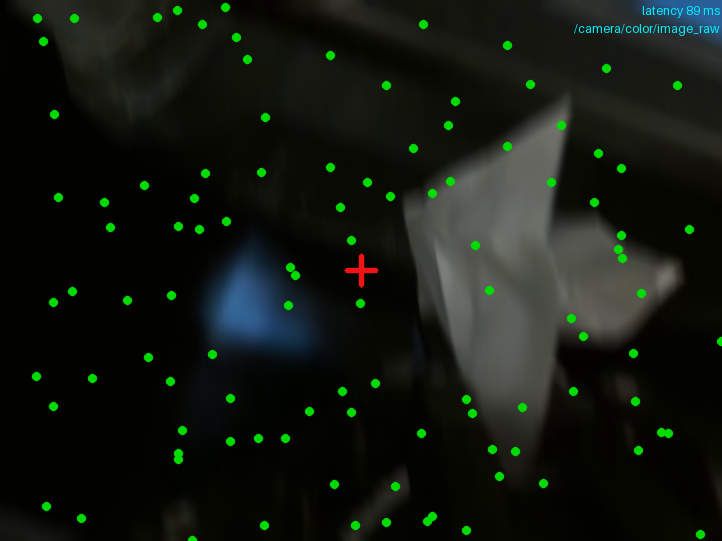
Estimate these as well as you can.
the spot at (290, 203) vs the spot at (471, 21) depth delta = 39.8 cm
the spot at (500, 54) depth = 13.0 cm
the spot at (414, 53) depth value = 13.2 cm
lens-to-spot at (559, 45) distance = 13.2 cm
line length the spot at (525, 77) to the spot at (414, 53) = 2.7 cm
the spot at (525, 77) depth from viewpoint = 13.1 cm
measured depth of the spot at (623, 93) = 13.3 cm
